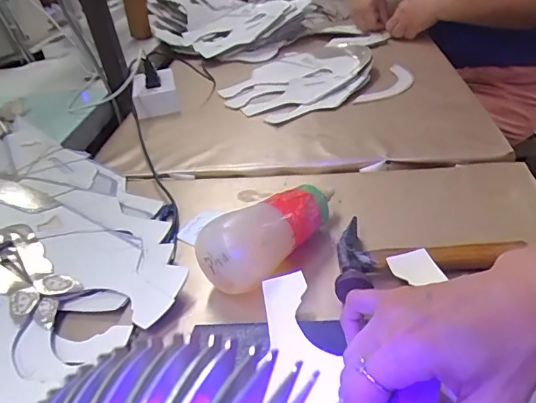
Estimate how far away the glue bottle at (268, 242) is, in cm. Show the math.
Edges: (218, 290), (330, 190)
Real size ~ 13.3 cm
Apparent size = sqrt((330 - 218)**2 + (290 - 190)**2) = 150 px
Focal length ~ 450 px
Distance from the camera = focal length * real size / apparent size = 450 * 13.3 / 150 = 39.9 cm
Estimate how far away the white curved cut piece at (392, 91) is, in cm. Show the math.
Edges: (353, 104), (398, 64)
Real size ~ 9.4 cm
Apparent size = sqrt((398 - 353)**2 + (104 - 64)**2) = 60 px
Distance from the camera = focal length * real size / apparent size = 450 * 9.4 / 60 = 70.5 cm
